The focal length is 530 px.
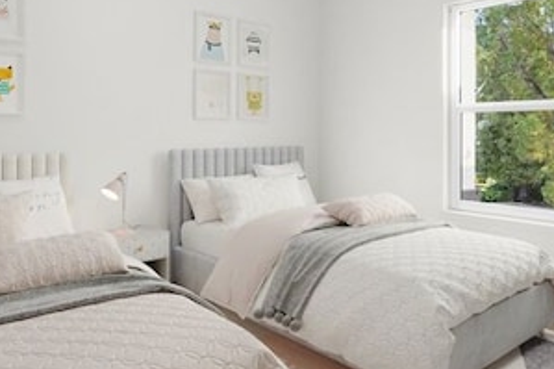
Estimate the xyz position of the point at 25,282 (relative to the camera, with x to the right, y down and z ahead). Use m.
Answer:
(-0.92, 0.35, 2.05)

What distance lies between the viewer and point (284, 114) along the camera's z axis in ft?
14.7

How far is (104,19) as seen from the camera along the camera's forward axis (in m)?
3.40

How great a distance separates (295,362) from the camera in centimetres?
282

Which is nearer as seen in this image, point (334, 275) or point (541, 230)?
point (334, 275)

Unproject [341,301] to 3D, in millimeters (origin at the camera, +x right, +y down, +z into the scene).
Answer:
(309, 533, 2541)

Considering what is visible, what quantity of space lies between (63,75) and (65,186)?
2.22ft

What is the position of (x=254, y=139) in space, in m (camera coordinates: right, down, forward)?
(-0.17, -0.37, 4.31)

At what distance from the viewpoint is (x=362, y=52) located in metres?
4.35

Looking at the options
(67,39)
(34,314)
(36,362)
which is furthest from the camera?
(67,39)

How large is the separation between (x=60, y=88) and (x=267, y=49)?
1688 millimetres

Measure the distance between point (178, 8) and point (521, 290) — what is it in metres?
2.84

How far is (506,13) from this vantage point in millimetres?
3533

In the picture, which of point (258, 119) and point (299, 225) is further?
point (258, 119)

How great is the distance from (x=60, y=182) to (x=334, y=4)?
8.92ft

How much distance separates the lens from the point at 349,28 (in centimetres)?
443

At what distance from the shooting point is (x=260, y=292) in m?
2.97

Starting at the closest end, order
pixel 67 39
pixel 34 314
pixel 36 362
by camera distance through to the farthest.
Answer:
1. pixel 36 362
2. pixel 34 314
3. pixel 67 39

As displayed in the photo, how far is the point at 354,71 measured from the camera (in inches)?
174

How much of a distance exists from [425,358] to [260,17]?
9.73 ft

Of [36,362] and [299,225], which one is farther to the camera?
[299,225]

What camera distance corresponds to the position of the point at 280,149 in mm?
4414

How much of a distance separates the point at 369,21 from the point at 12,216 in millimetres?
2992
